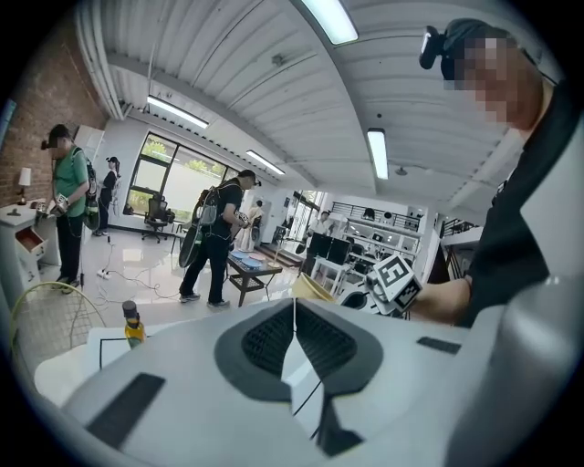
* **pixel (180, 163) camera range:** 119.2 inches
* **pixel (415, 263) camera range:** 101.5 inches
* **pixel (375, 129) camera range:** 47.9 inches
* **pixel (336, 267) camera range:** 102.3 inches
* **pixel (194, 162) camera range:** 130.9 inches
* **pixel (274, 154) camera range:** 113.3 inches
